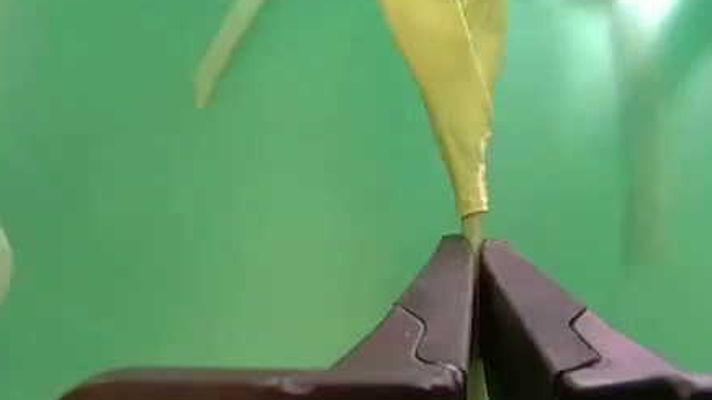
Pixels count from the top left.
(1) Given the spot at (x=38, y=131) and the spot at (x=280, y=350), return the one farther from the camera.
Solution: the spot at (x=38, y=131)
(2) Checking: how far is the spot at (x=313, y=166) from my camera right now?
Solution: 24.4cm
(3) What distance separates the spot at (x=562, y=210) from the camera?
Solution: 23.2cm
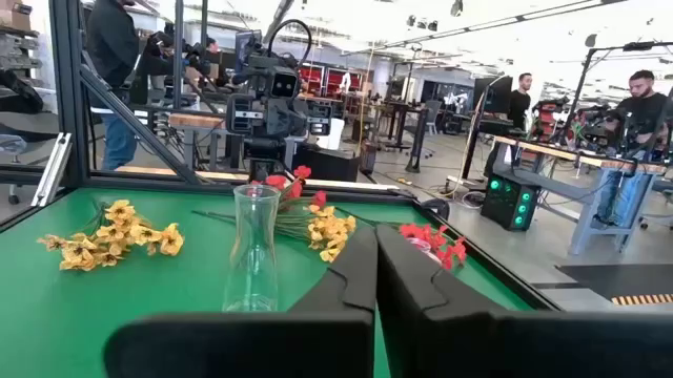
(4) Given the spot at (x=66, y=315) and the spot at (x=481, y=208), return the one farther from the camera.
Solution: the spot at (x=481, y=208)
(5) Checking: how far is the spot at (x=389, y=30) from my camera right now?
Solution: 494.8cm
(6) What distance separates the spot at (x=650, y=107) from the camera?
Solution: 303.1cm
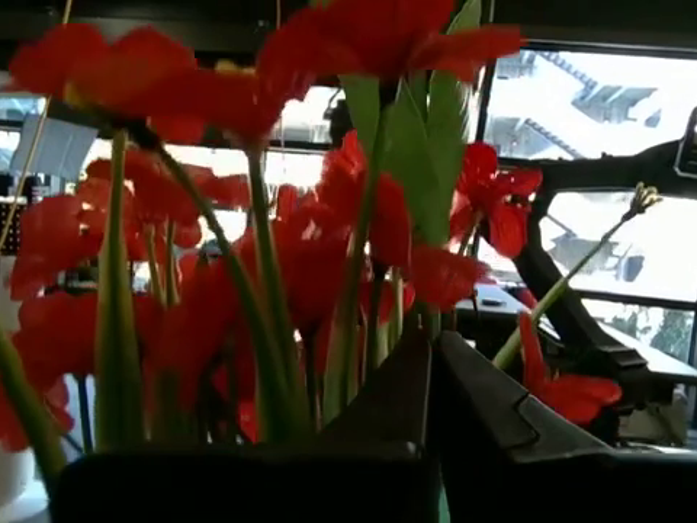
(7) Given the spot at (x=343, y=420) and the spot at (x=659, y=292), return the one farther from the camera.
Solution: the spot at (x=659, y=292)
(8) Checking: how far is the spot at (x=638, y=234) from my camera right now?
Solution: 308.1cm
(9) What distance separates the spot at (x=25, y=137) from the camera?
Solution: 296.4cm
